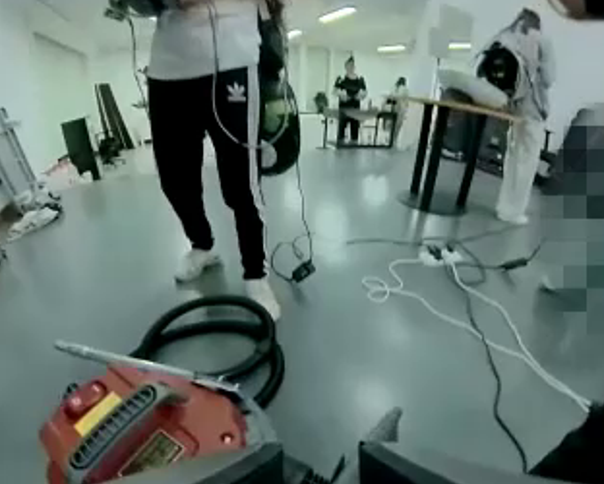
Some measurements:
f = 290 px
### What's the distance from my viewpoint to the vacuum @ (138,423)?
~0.225 m.

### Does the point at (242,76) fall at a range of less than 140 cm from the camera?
Yes.

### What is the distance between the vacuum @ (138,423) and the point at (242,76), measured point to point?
~0.914 m.

